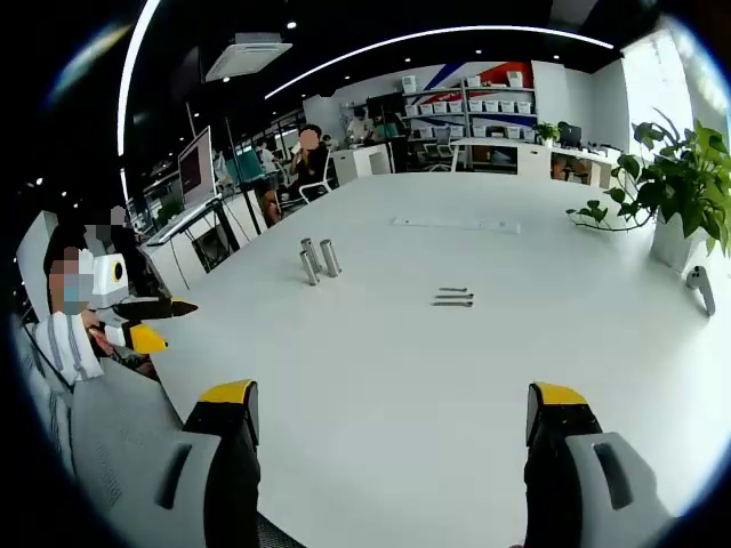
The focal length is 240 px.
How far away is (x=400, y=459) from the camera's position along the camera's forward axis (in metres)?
0.165

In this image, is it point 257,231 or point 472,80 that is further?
point 472,80

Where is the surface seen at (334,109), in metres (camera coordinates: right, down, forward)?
(-1.191, -4.309, 4.932)

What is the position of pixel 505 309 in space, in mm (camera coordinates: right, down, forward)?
(161, 39, 284)

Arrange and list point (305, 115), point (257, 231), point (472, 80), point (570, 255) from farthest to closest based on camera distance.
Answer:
point (305, 115) → point (472, 80) → point (257, 231) → point (570, 255)

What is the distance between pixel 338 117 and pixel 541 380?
6.527 m

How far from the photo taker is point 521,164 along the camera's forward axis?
2156 mm

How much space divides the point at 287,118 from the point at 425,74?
3.711 meters

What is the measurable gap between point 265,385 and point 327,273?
23.7 centimetres

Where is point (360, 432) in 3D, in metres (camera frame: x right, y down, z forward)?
(-0.019, 0.141, 0.192)

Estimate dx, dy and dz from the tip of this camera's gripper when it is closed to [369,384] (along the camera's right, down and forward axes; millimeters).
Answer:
(-16, 47, 111)

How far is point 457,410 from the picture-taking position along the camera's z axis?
0.193 meters

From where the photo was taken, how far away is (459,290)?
0.333 metres

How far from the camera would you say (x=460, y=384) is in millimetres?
216

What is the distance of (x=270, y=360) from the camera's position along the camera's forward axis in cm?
28.2

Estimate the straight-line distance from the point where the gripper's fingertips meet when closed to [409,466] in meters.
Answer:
0.102

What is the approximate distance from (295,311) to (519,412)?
0.329 metres

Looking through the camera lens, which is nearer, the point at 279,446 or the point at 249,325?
the point at 279,446

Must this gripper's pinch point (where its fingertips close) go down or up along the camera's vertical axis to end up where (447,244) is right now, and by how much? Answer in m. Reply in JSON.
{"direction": "up", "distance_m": 0.128}

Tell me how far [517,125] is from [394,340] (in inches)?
202.70

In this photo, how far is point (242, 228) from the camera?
1916 mm

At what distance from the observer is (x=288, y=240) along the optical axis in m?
0.618

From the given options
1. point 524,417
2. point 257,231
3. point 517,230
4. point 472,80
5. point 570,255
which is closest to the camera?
point 524,417

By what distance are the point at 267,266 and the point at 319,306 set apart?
0.767 ft

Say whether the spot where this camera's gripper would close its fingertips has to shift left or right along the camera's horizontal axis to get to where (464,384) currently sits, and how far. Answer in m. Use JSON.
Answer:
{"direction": "right", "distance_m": 0.078}

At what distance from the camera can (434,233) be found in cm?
49.5

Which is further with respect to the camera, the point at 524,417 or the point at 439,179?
the point at 439,179
